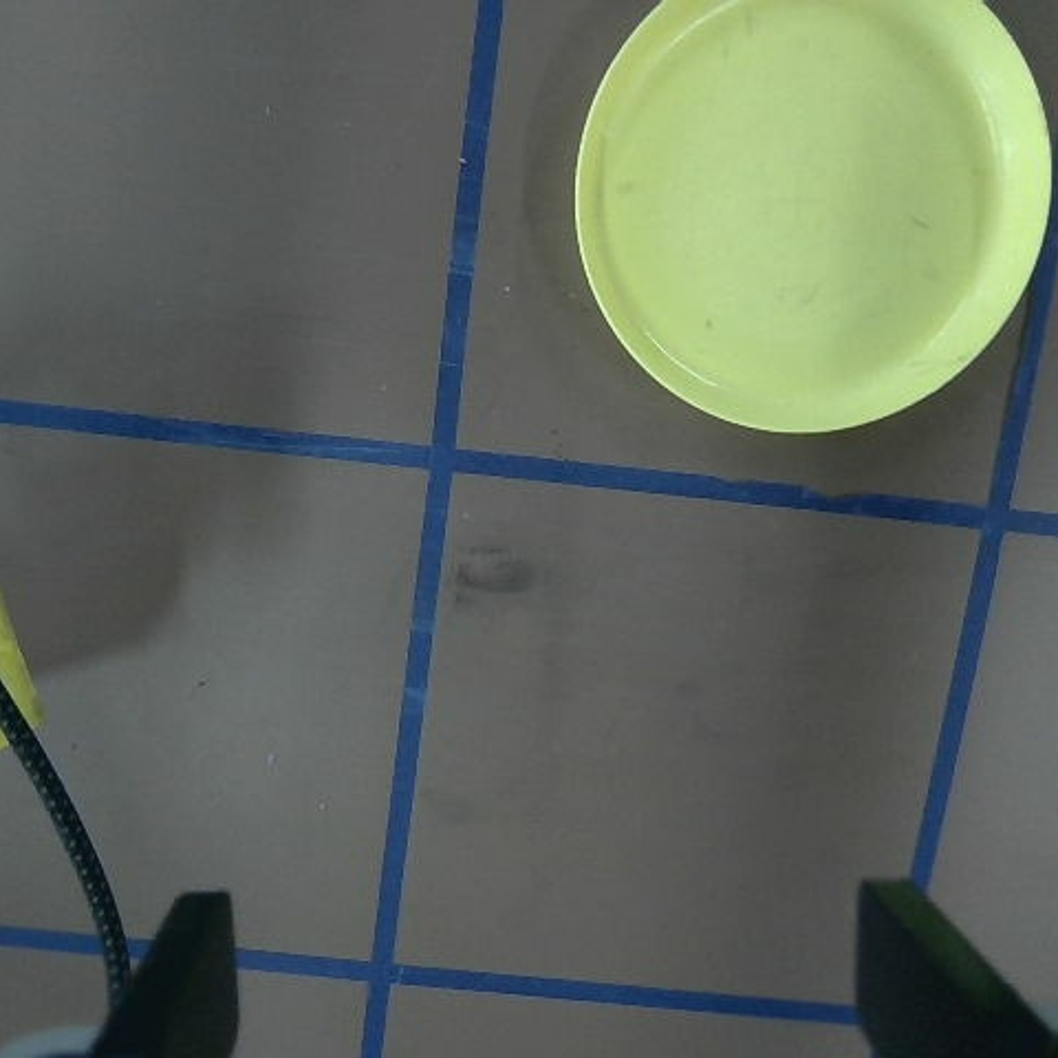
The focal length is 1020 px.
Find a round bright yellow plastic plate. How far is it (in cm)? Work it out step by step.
Position in the image: (812, 197)
Opposite edges: (578, 216), (1045, 216)
Size in pixels = 1045 - 578 = 467 px
True size ≈ 18.2 cm
Distance from the camera = focal length * true size / size in pixels = 1020 * 18.2 / 467 = 39.8 cm
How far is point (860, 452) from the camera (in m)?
0.43
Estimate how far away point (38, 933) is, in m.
0.46
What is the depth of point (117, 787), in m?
0.45
